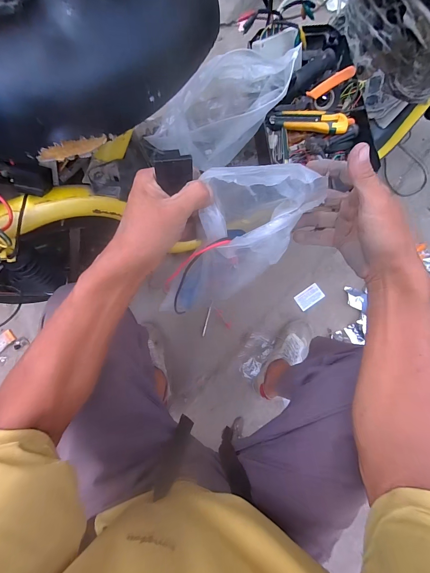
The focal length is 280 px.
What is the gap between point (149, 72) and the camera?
0.915 feet

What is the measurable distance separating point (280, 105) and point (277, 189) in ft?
1.238

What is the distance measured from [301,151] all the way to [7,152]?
50.2 cm

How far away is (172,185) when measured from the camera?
26.5cm

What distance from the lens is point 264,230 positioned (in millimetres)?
317

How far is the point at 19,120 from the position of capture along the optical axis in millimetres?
243

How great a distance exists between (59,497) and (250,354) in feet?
2.224

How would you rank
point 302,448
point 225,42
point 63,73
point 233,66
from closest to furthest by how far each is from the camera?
1. point 63,73
2. point 302,448
3. point 233,66
4. point 225,42

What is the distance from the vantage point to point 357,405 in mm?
325

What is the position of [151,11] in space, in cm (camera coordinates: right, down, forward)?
(-6.0, -25.9, 26.2)

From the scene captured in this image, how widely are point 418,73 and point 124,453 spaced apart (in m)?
0.834

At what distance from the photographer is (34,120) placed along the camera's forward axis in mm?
244

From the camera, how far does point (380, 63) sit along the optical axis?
56.0 cm

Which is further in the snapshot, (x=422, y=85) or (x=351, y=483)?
(x=422, y=85)

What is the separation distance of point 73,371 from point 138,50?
1.082 ft

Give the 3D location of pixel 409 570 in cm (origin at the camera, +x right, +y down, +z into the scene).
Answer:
(16.3, 23.8, 23.3)

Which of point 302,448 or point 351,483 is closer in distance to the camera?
point 351,483

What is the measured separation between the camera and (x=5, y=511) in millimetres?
200

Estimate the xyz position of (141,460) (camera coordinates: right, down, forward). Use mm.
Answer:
(-116, 276, 441)

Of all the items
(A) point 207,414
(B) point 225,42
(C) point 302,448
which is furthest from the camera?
(B) point 225,42

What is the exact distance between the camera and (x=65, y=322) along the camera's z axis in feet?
0.915

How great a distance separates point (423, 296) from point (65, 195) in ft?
1.452

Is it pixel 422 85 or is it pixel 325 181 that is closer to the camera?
pixel 325 181
